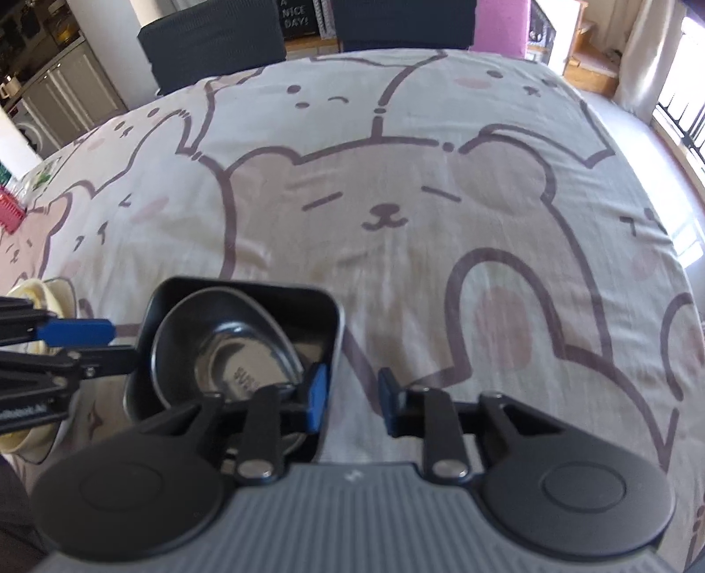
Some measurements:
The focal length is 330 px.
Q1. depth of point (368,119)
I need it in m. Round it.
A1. Estimated at 0.32 m.

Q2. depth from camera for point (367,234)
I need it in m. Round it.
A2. Roughly 0.25 m.

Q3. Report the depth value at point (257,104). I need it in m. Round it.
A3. It's about 0.36 m away.

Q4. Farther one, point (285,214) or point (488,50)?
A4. Point (488,50) is further.

